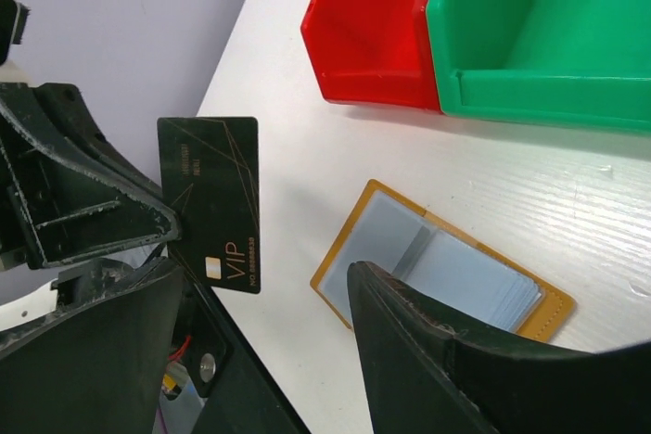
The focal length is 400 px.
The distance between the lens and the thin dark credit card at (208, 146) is 0.19 m.
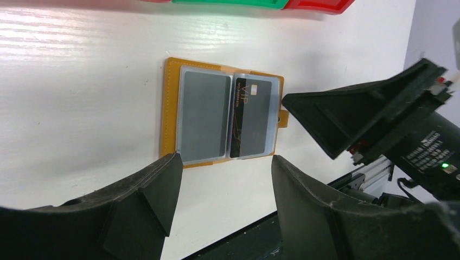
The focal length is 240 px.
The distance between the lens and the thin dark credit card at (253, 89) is 0.26 m.
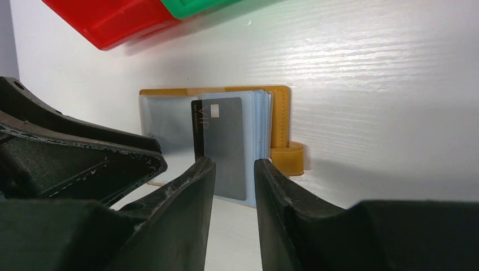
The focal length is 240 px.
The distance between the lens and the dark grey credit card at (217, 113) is 0.21 m.
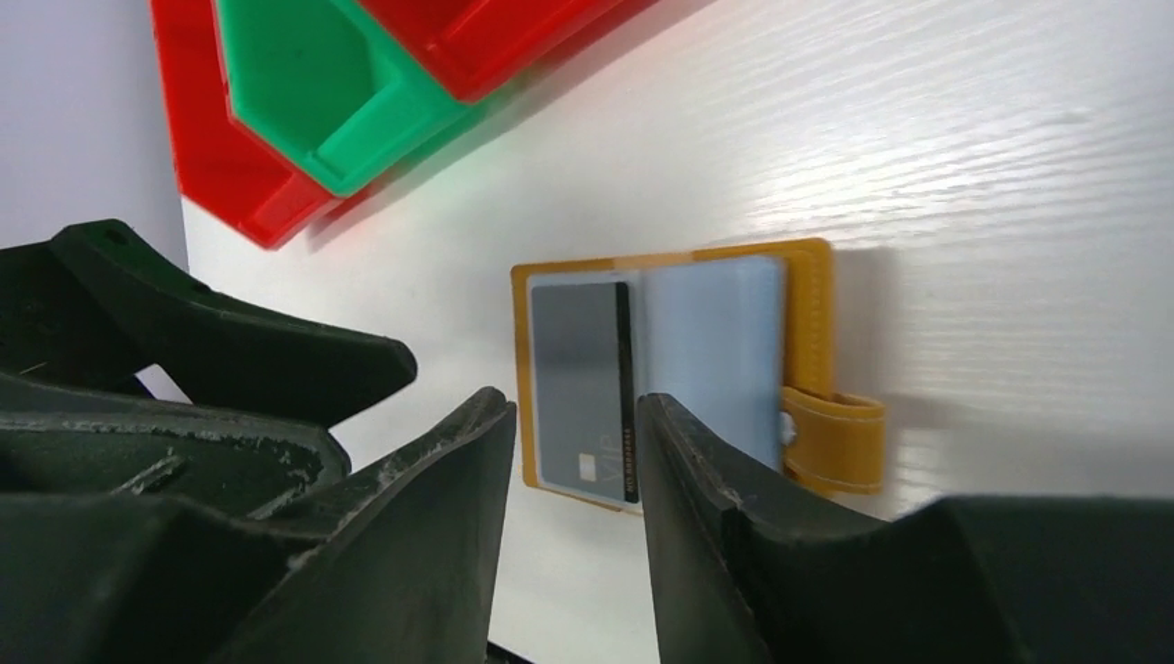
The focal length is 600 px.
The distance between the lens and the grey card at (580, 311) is 0.24 m.
